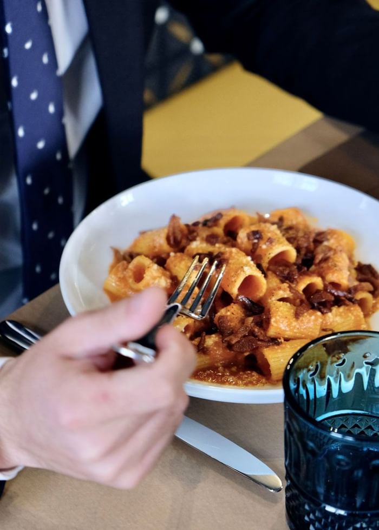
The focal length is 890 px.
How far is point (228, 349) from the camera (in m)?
0.66
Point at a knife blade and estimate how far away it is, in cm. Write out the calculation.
Location: (228, 454)
Endpoints: (180, 424), (282, 487)
Size in pixels = sqrt((282 - 180)^2 + (487 - 424)^2) = 120 px
Actual size ≈ 8.1 cm
Distance = focal length * actual size / size in pixels = 890 * 8.1 / 120 = 60.1 cm
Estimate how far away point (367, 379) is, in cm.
53.9
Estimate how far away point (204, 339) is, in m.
0.66
